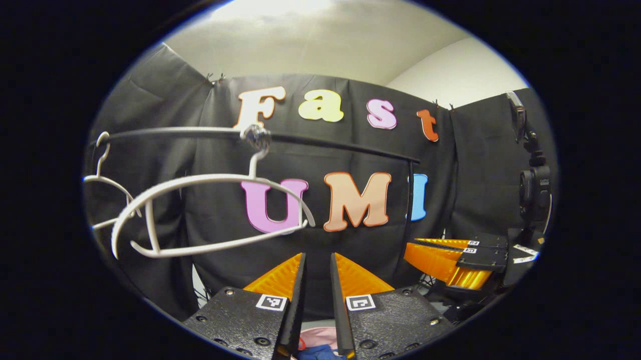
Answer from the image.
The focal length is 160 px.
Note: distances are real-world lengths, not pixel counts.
distance from the point at (321, 267) to the point at (332, 126) is roughly 31 inches
From where the picture was taken, the point at (193, 211) is about 25 inches away.
The nearer to the camera, of the point at (242, 135) and the point at (332, 126), is the point at (242, 135).
Along the camera's viewing axis, the point at (400, 282) is 26 inches out.
The distance between the camera and the point at (267, 165) comes out to 27 inches.
In camera coordinates, the point at (321, 267) has a depth of 27 inches.
